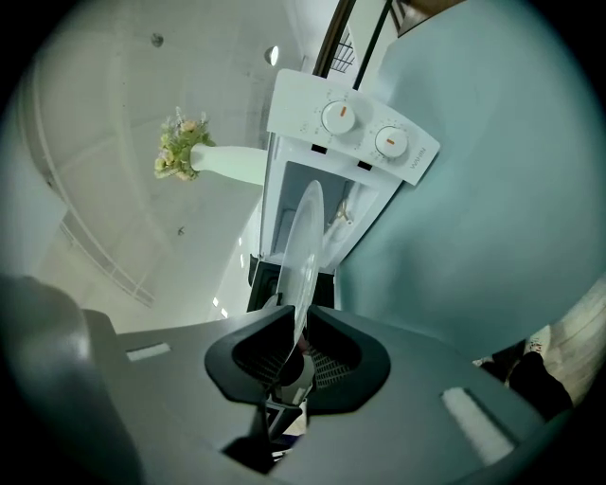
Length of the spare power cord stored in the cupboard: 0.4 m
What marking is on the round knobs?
Each knob has a short orange-red mark on its face.
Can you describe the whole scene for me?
A gripper with black jaws is holding a clear, disc-like plate edge-on in front of an open white appliance with two knobs. A white vase of flowers stands beside the appliance, and there is a large pale blue-green surface on the right. Part of a person's foot and dark clothing shows at the lower right.
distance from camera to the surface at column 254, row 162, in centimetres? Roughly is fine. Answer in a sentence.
The surface at column 254, row 162 lies at roughly 32cm from the camera.
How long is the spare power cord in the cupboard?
0.4 m
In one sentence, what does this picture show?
A wide-angle wrist view of a gripper holding a clear plate near an open white appliance with two dials.
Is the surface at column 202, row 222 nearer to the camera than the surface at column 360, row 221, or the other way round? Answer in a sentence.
For the surface at column 360, row 221 versus the surface at column 202, row 222, closer to the camera is the surface at column 360, row 221.
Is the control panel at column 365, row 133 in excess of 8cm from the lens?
yes
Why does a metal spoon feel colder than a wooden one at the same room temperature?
Metal conducts heat away from your hand faster than wood does.
